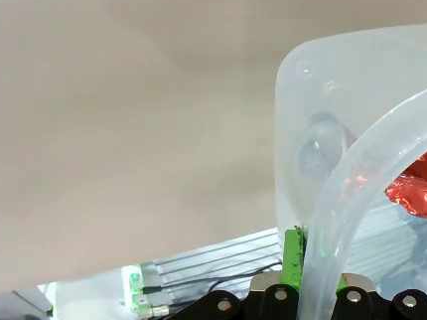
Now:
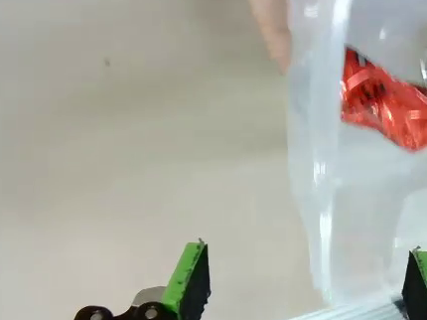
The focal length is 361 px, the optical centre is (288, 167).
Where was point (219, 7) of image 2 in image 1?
out of view
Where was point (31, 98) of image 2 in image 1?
out of view
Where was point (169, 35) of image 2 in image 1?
out of view
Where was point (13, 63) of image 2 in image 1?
out of view
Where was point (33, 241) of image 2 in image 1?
out of view
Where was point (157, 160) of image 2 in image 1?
out of view
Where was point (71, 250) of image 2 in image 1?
out of view
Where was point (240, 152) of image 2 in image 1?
out of view
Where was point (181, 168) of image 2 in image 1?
out of view
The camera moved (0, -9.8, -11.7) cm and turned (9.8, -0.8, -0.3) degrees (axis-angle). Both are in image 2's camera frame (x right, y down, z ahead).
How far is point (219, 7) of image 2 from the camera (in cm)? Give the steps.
Match in image 1: out of view, so can't triangulate
Depth ≈ 31.8 cm
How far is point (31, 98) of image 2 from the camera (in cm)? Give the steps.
Match in image 1: out of view, so can't triangulate
Depth ≈ 28.9 cm
